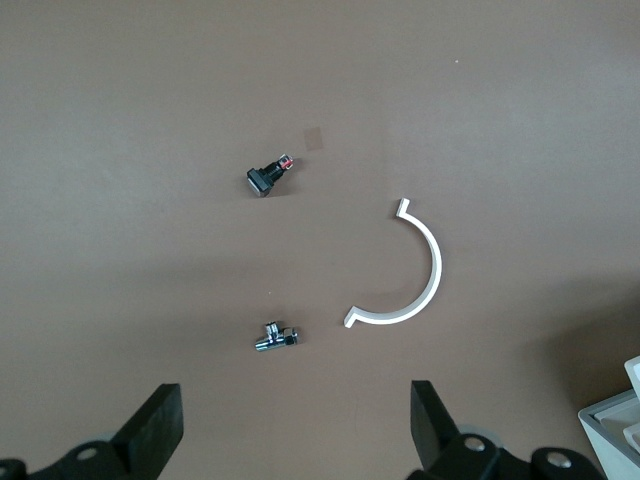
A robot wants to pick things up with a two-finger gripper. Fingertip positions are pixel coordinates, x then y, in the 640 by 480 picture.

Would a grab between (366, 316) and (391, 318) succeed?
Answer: No

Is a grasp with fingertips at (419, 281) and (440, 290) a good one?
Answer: Yes

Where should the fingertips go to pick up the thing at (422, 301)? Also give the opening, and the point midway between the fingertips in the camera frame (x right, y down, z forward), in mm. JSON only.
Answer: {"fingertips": [[419, 282], [439, 291]], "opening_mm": 31, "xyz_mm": [148, 60, 541]}

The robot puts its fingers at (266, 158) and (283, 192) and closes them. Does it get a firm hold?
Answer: Yes

